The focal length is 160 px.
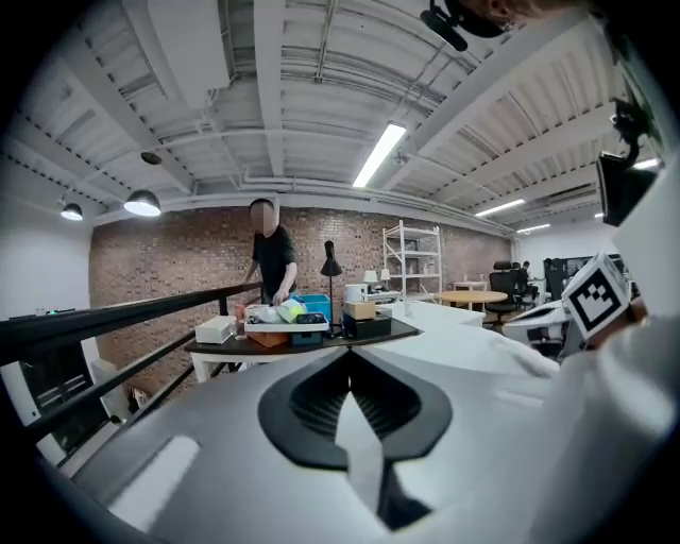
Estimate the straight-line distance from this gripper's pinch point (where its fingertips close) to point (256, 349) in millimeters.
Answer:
737

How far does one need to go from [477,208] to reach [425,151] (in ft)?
11.40

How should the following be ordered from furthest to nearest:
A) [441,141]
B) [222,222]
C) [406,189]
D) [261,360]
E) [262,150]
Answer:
[406,189] → [222,222] → [262,150] → [441,141] → [261,360]

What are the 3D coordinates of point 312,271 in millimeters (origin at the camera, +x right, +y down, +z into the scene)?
(-586, 46, 2920)

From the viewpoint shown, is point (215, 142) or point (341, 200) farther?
point (341, 200)

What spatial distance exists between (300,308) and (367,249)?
260.1cm

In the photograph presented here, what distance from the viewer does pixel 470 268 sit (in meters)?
4.01

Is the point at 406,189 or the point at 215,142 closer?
the point at 215,142

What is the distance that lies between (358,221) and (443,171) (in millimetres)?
1972

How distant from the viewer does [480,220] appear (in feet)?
12.40

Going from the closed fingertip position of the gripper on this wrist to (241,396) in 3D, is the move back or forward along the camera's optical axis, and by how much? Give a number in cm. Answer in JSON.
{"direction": "back", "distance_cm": 5.6}

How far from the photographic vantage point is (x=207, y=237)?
2.45 metres

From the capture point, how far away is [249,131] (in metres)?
1.22

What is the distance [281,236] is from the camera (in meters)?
1.27

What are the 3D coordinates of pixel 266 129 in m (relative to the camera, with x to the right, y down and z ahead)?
(-0.892, -1.591, 1.374)

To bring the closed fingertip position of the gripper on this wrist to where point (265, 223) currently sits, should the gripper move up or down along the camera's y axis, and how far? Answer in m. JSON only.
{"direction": "up", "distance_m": 0.402}

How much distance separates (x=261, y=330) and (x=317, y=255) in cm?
240.0

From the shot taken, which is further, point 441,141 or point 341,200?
point 341,200

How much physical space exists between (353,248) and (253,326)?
267.4cm

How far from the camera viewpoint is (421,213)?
11.805ft

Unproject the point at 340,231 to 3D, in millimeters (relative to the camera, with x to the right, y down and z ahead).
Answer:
(-83, -745, 3104)

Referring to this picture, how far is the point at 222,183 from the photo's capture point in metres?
2.59

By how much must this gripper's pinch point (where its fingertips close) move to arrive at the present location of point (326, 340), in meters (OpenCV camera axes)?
(-0.097, 0.299, 0.638)

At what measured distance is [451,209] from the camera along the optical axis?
3.40 metres

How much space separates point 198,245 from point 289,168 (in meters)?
2.24

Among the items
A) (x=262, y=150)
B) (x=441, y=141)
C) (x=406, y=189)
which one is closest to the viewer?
(x=441, y=141)

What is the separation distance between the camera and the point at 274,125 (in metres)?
1.40
